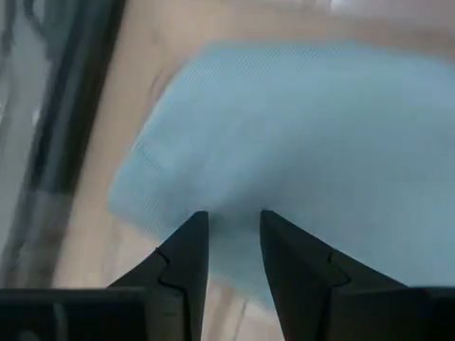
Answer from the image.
aligned with the light blue microfiber towel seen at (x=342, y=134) within 0.81 inches? Answer: no
